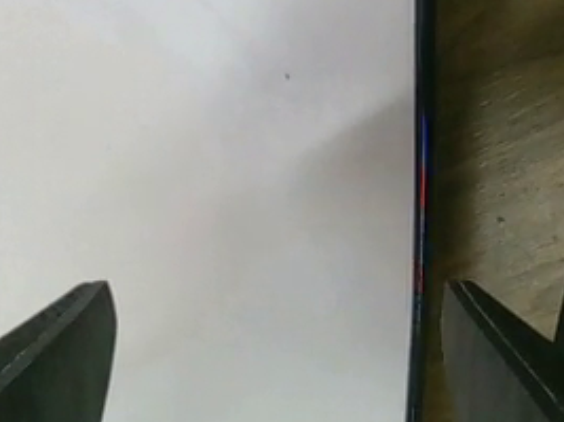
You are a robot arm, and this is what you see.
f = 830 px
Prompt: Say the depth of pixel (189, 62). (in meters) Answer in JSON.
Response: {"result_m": 0.196}

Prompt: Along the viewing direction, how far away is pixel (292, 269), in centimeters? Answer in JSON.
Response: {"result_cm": 20.8}

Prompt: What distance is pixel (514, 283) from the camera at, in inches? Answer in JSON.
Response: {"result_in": 8.3}

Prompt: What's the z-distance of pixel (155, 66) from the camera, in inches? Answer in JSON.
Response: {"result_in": 7.9}

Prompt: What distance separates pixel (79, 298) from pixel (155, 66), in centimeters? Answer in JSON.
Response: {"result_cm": 7.9}

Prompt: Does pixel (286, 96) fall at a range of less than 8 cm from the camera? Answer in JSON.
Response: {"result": false}

